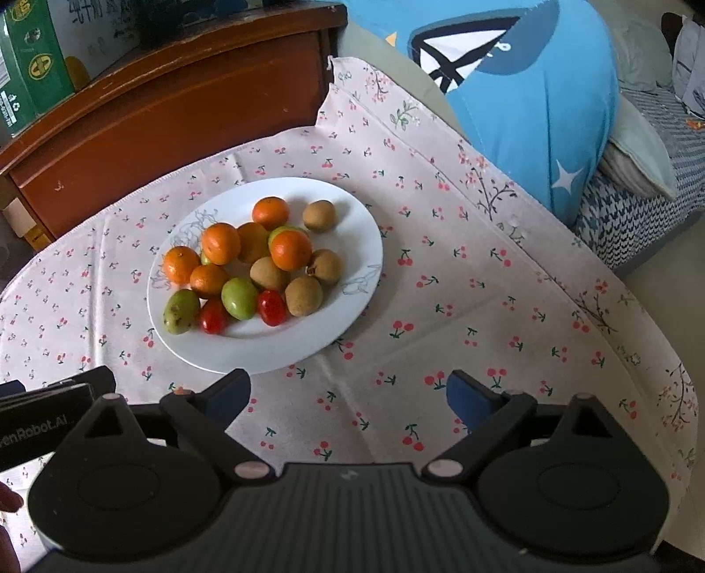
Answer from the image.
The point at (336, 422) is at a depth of 20.1 cm.
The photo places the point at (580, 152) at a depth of 15.3 cm.
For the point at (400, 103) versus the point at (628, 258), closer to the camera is the point at (400, 103).
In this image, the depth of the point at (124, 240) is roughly 31.0 cm.
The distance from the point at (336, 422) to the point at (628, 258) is 44.9 cm.
